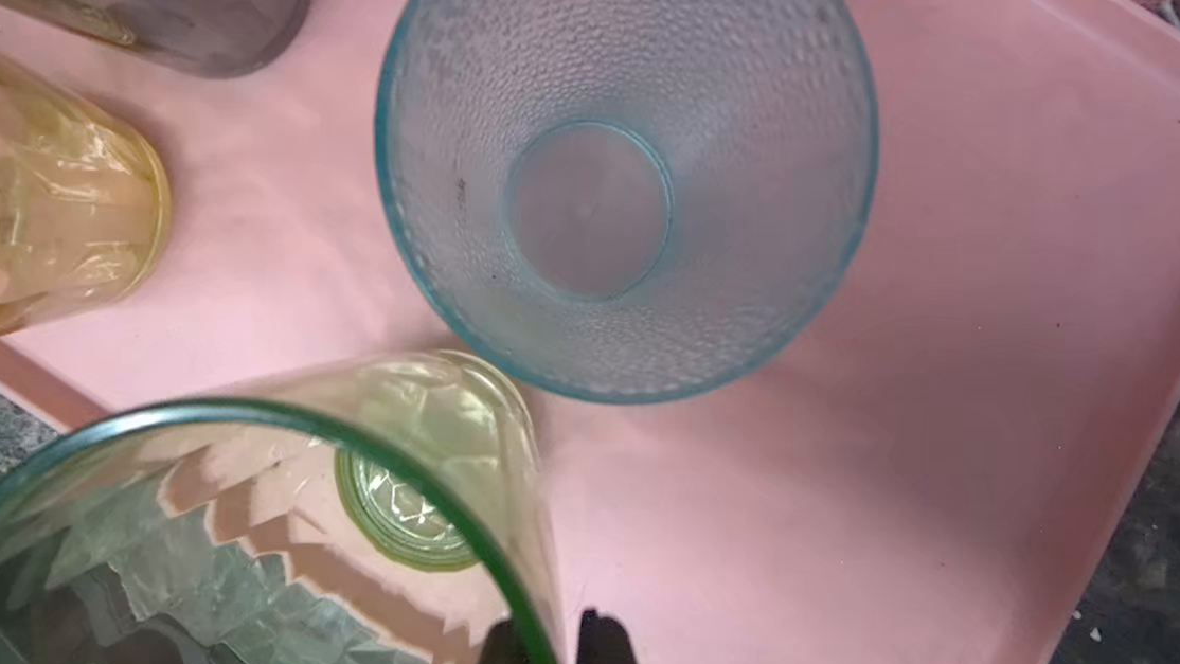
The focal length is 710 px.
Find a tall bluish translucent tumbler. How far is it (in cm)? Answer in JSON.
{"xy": [602, 168], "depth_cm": 22.6}
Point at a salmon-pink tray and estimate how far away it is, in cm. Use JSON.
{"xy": [835, 531], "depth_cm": 22.2}
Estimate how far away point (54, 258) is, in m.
0.17
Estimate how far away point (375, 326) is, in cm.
22.4
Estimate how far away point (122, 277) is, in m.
0.21
